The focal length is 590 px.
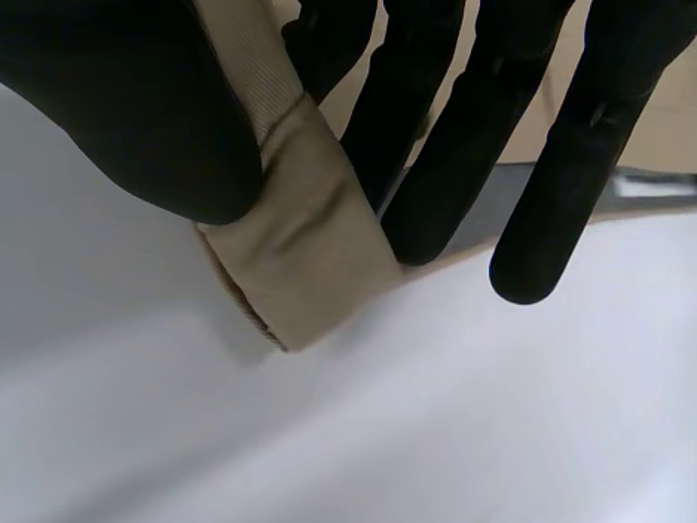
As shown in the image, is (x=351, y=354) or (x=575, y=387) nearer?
(x=351, y=354)

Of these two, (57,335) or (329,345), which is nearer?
(57,335)

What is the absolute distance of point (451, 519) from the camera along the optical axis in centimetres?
20.7

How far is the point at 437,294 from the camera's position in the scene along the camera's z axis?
22.5 centimetres

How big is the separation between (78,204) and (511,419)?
0.176 metres

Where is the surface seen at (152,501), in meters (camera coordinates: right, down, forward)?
(-0.053, 0.065, 0.155)

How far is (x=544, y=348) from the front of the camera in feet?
0.826

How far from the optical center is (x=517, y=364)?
241mm

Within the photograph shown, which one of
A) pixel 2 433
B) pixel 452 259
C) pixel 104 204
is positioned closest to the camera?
pixel 2 433

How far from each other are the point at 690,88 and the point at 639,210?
11.5cm

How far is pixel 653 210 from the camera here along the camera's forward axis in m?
0.322

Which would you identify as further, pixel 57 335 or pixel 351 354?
pixel 351 354

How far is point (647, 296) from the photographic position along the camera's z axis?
303 millimetres

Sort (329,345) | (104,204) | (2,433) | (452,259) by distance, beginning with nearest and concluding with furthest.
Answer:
(2,433) < (104,204) < (329,345) < (452,259)

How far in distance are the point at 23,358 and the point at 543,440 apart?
0.639 ft

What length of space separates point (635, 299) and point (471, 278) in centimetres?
11.4

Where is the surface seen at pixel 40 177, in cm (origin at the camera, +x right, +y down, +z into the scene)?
(-8.3, -2.3, 15.8)

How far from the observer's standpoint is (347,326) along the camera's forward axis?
0.200m

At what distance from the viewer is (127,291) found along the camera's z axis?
0.535ft

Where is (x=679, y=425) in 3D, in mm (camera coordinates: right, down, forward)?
(170, 84, 296)

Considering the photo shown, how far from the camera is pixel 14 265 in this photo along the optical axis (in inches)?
5.88

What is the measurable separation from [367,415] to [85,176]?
0.115 m

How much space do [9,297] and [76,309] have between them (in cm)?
1.6
